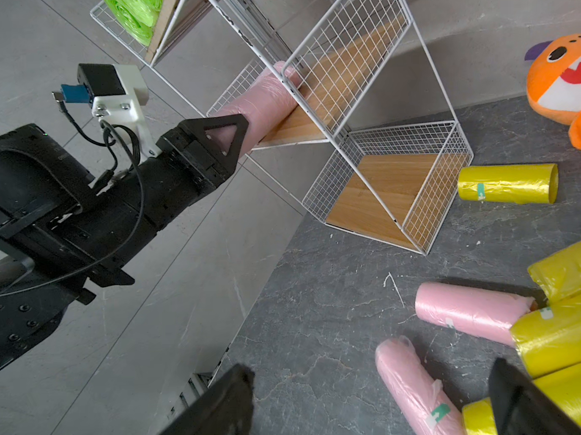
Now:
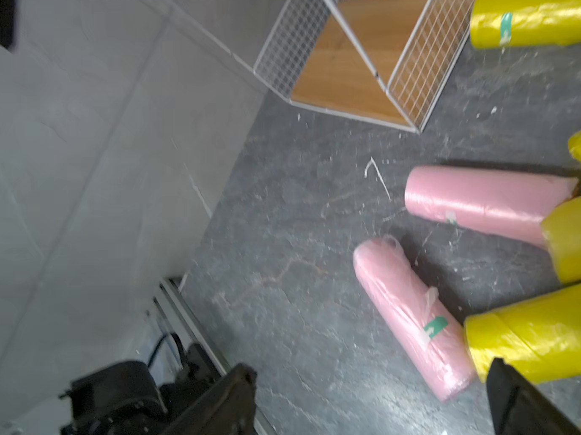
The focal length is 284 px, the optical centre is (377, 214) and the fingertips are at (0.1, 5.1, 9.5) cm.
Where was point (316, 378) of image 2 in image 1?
out of view
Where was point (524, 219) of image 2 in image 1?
[500, 326]
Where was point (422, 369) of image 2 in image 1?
out of view
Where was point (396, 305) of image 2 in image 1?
[409, 393]
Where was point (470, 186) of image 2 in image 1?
[462, 299]
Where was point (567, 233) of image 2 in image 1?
[527, 337]
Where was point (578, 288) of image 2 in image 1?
[542, 380]
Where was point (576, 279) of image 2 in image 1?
[540, 374]
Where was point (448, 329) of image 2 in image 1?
[450, 414]
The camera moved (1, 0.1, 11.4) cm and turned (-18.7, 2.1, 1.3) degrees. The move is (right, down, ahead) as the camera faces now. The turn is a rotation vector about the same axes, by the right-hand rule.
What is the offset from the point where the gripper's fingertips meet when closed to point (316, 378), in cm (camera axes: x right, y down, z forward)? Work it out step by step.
Same point in image 1: out of view, so can't triangulate
Estimated depth ≈ 32.3 cm
Right of the camera ≈ -6.8 cm
Down from the camera ≈ 17.4 cm
Offset = (right, down, depth) - fingertips = (-6.8, 17.4, 32.3) - (0.1, 5.1, 9.5) = (-6.9, 12.3, 22.8) cm
Would the fingertips close on that exact spot? no
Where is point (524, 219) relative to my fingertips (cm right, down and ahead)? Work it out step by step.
Same point in image 1: (500, 326)
Lens distortion: small
Without the rotation = (500, 326) rotated by (18.7, -2.1, -1.3) degrees = (481, 225)
Parallax in x = 481 - 524 = -43 px
Pixels from centre = 481 - 377 = 104 px
Depth = (focal length × move right - pixels from centre × move ahead) / parallax = (284 × 1 - 104 × 11.4) / (-43) = (284 - 1185.6) / (-43) = -901.6 / (-43) = 21.0 cm
Right of the camera = (x - centre x) × depth / focal length = (524 - 377) × 21.0 / 284 = 10.9 cm
Down from the camera = (y - centre y) × depth / focal length = (219 - 214) × 21.0 / 284 = 0.4 cm
Offset = (right, down, depth) - fingertips = (10.9, 0.4, 21.0) - (0.1, 5.1, 9.5) = (10.8, -4.7, 11.5) cm
Would the fingertips close on that exact spot? no
